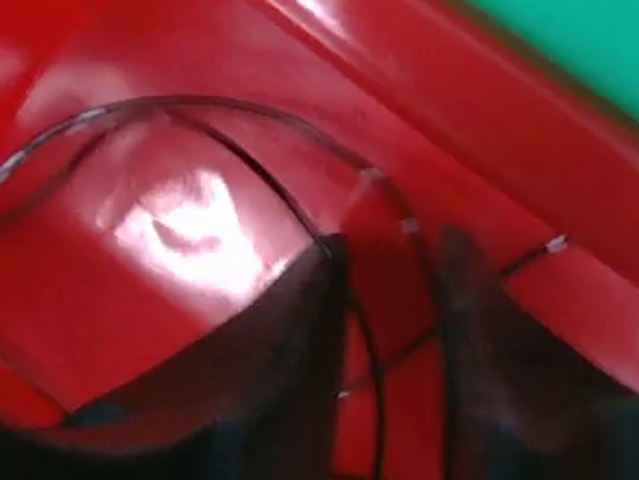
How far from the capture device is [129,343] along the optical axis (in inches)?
6.73

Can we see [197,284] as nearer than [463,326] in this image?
No

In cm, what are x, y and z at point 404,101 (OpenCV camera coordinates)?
(0.7, -1.2, 7.5)

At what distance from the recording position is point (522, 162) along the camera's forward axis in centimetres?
7.3

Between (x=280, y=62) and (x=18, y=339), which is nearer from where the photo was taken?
(x=280, y=62)

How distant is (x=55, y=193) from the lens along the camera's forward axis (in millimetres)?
167

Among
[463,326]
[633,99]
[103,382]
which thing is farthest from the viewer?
[103,382]

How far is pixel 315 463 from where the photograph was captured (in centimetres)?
10.5

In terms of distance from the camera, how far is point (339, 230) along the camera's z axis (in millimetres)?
157

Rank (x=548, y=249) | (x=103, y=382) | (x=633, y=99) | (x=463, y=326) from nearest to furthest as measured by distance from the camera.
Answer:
(x=633, y=99) < (x=463, y=326) < (x=548, y=249) < (x=103, y=382)

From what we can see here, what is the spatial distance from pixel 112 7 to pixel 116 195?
3.4 cm

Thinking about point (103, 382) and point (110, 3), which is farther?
point (103, 382)

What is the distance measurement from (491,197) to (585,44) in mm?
82

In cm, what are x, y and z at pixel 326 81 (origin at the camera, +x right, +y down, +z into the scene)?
(0.1, -2.8, 15.0)

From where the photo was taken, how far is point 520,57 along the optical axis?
0.070m

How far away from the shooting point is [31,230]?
0.556ft

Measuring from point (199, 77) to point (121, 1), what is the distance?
0.062 ft

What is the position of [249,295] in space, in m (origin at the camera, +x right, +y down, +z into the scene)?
(-0.012, 0.010, 0.164)

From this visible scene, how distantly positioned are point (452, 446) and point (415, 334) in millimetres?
21

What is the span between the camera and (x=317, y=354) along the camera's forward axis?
104 mm

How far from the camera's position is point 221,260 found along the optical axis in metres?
0.163
